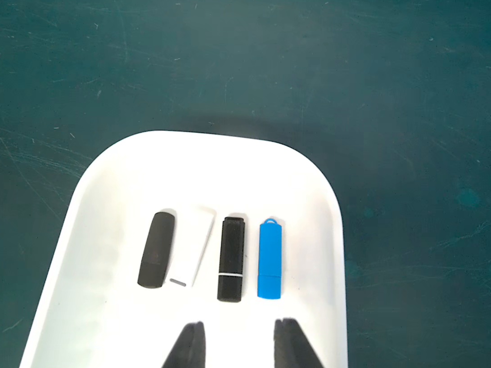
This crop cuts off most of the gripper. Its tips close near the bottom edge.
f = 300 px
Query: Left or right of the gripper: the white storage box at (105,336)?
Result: Left
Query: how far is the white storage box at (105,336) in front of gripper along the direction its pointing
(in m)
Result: 0.082m
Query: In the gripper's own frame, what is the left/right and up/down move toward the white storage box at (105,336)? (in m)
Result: 0.092m to the left / 0.104m down
